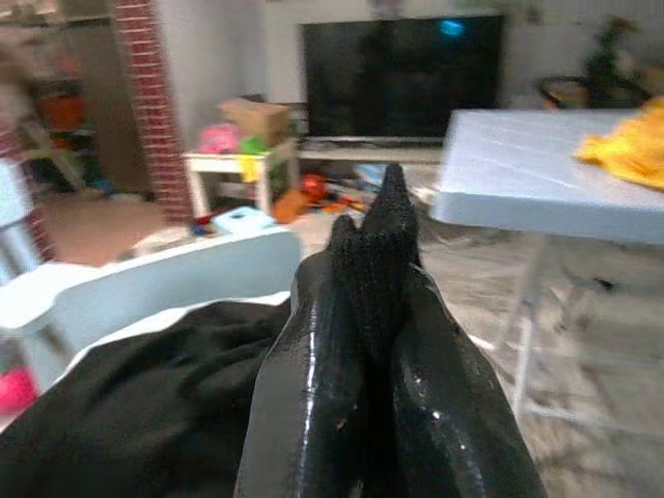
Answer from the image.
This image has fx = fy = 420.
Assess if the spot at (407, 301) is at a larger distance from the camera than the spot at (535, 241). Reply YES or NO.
NO
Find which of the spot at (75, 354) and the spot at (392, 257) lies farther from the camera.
the spot at (75, 354)
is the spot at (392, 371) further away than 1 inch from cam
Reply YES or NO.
YES
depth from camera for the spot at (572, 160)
25.5 inches
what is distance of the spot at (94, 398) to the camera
13.3 inches
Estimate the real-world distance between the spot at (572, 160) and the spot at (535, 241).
12.2 inches
